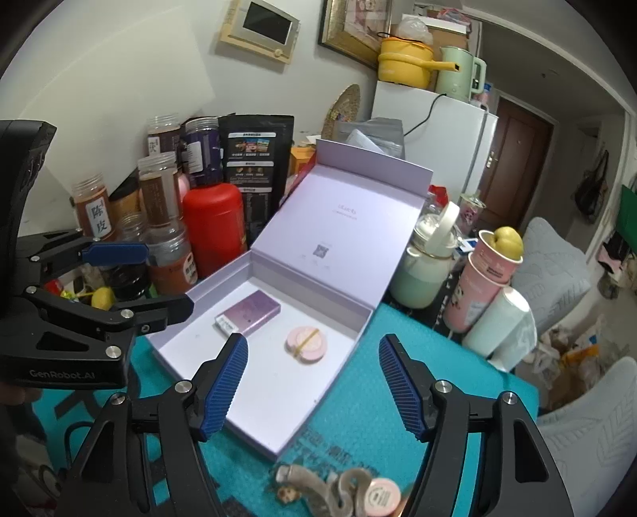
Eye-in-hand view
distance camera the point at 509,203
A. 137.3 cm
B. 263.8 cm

B

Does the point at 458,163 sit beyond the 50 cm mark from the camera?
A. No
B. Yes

B

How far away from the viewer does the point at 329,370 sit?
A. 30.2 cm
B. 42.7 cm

A

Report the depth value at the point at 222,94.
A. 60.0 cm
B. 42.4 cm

B

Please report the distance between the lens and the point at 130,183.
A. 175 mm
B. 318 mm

B

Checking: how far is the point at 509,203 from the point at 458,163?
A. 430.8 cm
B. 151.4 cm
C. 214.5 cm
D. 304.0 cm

D

